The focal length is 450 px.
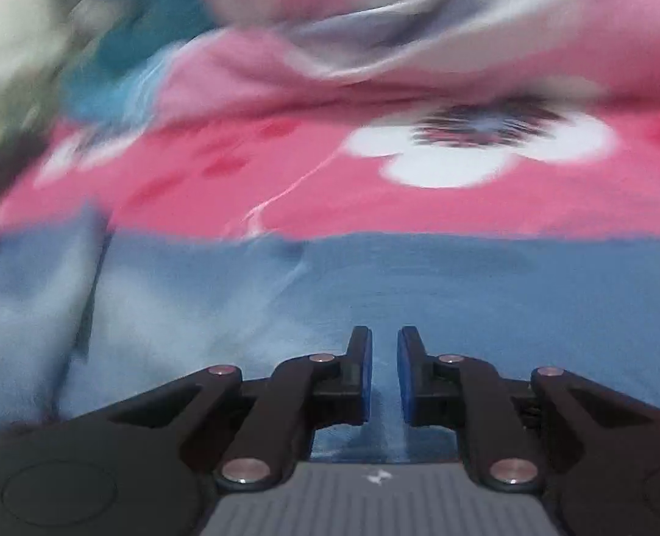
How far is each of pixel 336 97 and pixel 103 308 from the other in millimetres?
301

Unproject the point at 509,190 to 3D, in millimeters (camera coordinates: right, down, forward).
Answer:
(123, -53, 294)

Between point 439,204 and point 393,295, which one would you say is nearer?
point 393,295

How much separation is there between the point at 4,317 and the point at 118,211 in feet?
0.64

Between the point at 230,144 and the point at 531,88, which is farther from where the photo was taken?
the point at 230,144

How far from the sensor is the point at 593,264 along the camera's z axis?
0.21 m

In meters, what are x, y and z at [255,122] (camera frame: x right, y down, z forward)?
(-0.087, -0.163, 0.495)

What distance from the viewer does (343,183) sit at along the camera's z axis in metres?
0.36

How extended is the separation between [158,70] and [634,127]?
0.57 metres

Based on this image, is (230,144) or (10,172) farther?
(10,172)

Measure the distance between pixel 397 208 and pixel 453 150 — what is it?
0.09 metres

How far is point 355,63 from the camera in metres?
0.39

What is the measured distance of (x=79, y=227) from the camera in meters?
0.33

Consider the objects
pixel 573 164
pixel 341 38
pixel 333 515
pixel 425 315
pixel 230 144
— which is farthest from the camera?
pixel 230 144

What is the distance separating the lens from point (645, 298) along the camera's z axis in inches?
7.14

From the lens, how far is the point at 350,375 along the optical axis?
0.340 ft

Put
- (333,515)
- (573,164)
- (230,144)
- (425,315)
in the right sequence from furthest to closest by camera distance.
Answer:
(230,144) > (573,164) > (425,315) > (333,515)

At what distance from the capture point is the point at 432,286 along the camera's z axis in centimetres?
21.6

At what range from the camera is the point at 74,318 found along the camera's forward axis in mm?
245

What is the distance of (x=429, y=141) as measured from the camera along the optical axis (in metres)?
0.38

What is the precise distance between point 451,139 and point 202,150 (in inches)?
11.22

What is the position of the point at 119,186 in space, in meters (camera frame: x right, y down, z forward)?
(-0.253, -0.094, 0.499)

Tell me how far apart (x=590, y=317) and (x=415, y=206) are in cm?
15.9
